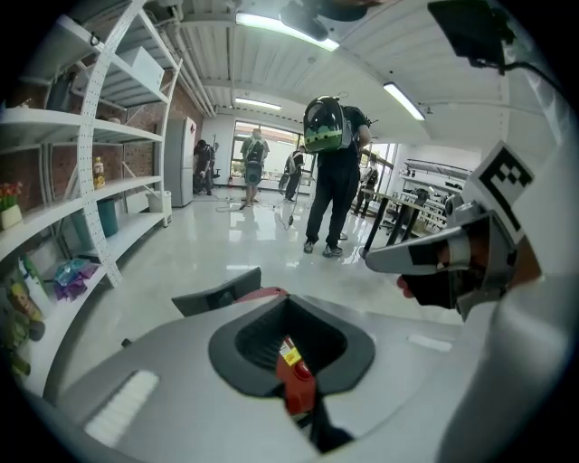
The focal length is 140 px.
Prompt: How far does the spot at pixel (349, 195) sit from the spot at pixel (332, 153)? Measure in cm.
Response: 37.2 centimetres

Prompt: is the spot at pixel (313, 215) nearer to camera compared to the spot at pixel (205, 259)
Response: nope

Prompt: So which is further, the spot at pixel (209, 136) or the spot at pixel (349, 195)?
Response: the spot at pixel (209, 136)

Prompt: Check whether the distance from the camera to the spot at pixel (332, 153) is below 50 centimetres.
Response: nope

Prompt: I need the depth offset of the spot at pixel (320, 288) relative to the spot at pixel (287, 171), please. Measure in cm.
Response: -251.2 centimetres

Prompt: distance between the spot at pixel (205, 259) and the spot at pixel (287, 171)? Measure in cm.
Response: 315.0 centimetres

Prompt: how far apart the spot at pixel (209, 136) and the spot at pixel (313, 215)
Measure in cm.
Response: 496.0 centimetres

